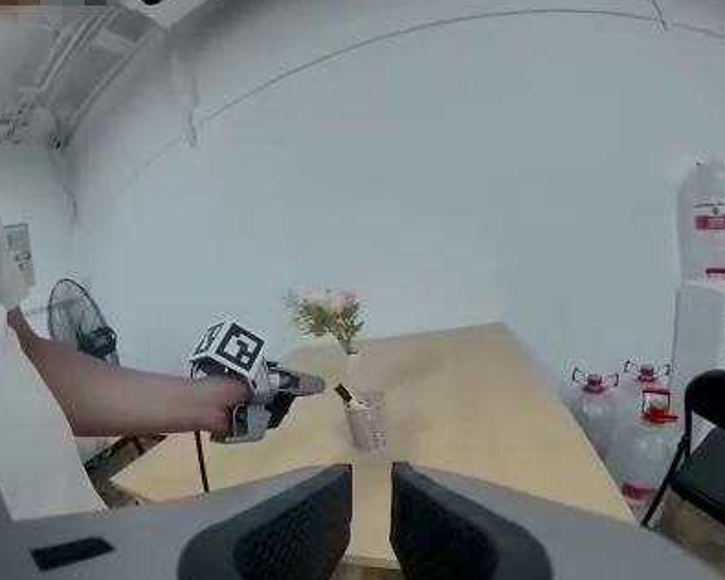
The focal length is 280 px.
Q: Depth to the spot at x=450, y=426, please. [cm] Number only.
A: 49.6
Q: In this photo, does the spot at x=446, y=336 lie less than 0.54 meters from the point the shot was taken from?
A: nope
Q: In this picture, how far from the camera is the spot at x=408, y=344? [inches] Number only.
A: 43.2
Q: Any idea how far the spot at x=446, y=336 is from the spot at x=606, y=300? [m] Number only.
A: 0.760
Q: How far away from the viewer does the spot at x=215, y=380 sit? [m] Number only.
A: 0.325
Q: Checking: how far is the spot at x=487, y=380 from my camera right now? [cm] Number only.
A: 64.9
